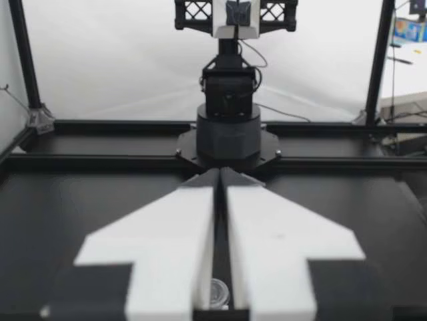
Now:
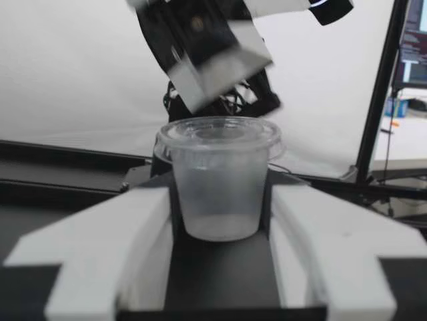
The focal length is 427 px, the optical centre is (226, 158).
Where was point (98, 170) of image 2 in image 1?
[155, 137]
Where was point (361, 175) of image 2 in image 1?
[370, 118]
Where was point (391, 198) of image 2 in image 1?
[398, 134]
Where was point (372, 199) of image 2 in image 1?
[381, 137]
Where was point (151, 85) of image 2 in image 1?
[187, 57]
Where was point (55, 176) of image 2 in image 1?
[124, 147]
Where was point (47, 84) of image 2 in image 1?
[104, 68]
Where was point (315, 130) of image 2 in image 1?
[329, 82]
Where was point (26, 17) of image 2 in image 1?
[80, 17]
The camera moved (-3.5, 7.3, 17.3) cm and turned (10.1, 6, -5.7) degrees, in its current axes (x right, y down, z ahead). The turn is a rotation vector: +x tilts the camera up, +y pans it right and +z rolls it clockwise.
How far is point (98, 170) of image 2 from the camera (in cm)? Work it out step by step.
In image 1: (155, 137)
Lens distortion: small
Corrected for the turn = (155, 137) rotated by (-10.1, -6, 5.7) degrees = (106, 203)
Shift in y = 203 - 170 = 33 px
Pixels from centre = 203 - 158 = 45 px
Depth = (focal length * move down - pixels from centre * move ahead) / shift = (427 * 7.3 - 45 * 17.3) / 33 = (3117.1 - 778.5) / 33 = 2338.6 / 33 = 70.9 cm
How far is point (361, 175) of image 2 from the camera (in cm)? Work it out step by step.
In image 1: (370, 118)
Lens distortion: small
Corrected for the turn = (370, 118) rotated by (-10.1, -6, 5.7) degrees = (321, 205)
Shift in x = 321 - 361 = -40 px
Pixels from centre = 321 - 226 = 95 px
Depth = (focal length * move right - pixels from centre * move ahead) / shift = (427 * (-3.5) - 95 * 17.3) / (-40) = (-1494.5 - 1643.5) / (-40) = -3138 / (-40) = 78.5 cm
